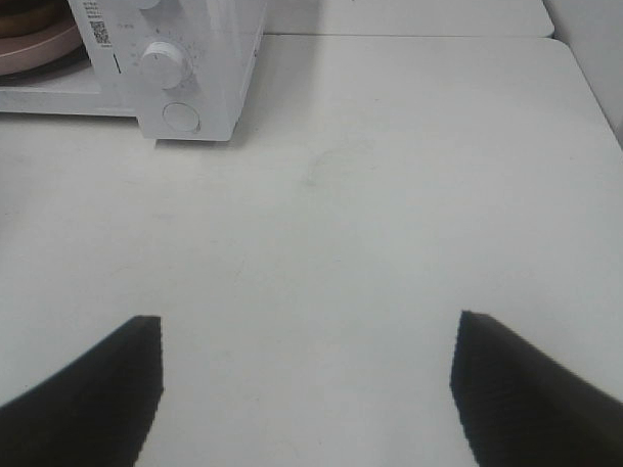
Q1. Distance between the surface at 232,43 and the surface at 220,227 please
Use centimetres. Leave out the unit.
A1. 18.6

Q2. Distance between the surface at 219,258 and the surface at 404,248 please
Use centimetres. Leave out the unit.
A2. 16.5

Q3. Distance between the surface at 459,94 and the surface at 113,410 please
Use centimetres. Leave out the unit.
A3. 58.1

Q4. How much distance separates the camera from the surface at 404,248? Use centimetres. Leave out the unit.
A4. 45.5

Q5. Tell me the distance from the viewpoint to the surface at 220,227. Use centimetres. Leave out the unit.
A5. 47.5

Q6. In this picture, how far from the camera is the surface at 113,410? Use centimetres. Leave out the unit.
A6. 9.3

